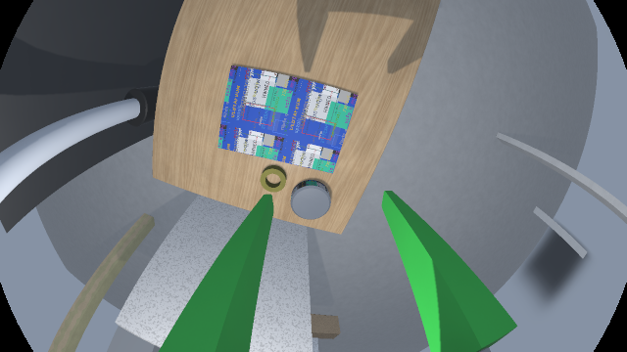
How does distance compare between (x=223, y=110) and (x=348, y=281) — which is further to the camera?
(x=348, y=281)

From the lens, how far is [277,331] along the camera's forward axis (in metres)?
0.452

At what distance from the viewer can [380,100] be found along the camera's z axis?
1.230ft

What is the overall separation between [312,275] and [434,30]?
1912 mm

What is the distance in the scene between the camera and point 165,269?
47.2 centimetres

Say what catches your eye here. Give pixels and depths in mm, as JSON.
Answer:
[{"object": "can", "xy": [311, 199], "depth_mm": 421}, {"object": "book", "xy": [284, 118], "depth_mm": 373}]

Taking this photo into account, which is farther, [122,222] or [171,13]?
[122,222]

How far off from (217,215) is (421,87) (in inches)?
48.11

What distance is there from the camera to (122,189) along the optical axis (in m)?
1.126

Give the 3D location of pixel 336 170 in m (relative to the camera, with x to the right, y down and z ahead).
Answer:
(0.049, -0.011, 0.434)

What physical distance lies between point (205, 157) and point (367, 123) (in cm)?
35.1

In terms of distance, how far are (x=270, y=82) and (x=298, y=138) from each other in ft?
0.390

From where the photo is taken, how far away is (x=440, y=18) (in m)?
0.781

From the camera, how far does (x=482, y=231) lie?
1511mm

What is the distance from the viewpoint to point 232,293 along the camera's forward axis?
0.213 ft

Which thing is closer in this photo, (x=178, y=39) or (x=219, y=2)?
(x=219, y=2)

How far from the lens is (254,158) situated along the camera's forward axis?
41.4 centimetres

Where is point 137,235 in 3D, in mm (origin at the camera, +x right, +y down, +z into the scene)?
(-1229, 414, 1026)
